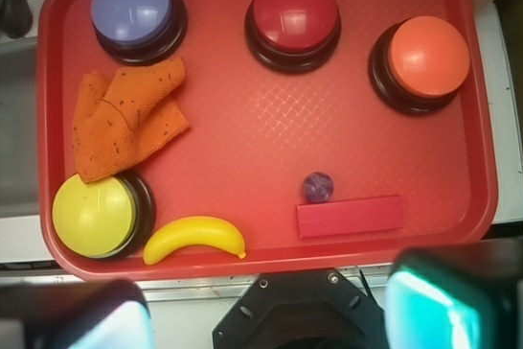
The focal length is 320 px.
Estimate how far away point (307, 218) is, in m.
0.277
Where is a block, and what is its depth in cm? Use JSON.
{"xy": [350, 217], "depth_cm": 27.8}
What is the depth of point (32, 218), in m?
0.292
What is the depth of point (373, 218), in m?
0.278
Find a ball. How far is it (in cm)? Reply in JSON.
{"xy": [319, 186], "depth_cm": 26.8}
